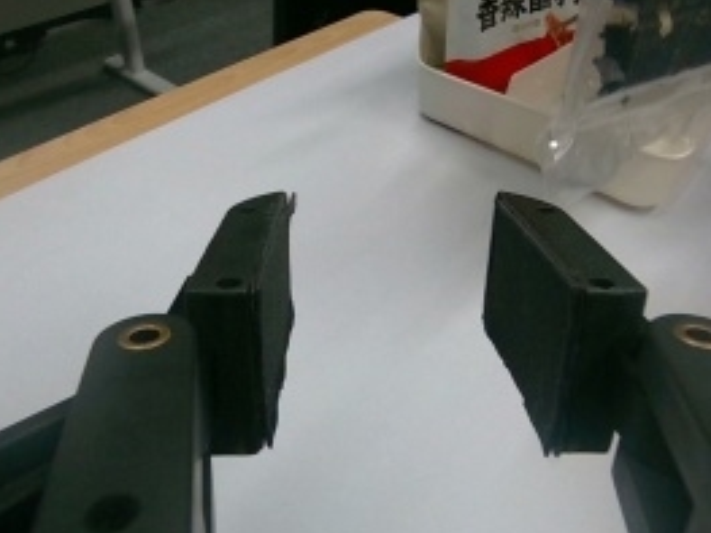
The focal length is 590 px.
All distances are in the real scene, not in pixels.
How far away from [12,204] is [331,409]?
0.270 metres

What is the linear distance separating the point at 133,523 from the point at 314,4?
5.307 ft

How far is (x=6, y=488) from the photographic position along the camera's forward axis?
0.066 meters

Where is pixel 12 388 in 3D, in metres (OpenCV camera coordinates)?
(-0.172, 0.061, 0.292)

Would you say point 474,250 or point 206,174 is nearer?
point 474,250

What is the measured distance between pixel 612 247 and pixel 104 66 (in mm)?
1952

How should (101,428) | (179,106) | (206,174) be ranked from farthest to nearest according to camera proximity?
(179,106), (206,174), (101,428)

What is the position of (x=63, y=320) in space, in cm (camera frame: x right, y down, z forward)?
(-16.3, 3.0, 32.5)

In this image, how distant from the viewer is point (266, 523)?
0.250 m

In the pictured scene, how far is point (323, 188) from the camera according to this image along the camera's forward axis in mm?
430

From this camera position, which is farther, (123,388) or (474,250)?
(474,250)

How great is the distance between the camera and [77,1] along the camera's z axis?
1692 millimetres

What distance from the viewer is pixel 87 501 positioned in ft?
0.171

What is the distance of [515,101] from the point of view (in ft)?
1.427

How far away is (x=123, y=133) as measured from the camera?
482 mm

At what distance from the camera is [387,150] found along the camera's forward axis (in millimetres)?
472

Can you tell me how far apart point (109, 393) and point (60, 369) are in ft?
0.883

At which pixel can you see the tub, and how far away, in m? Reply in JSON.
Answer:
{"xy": [485, 112], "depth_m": 0.458}
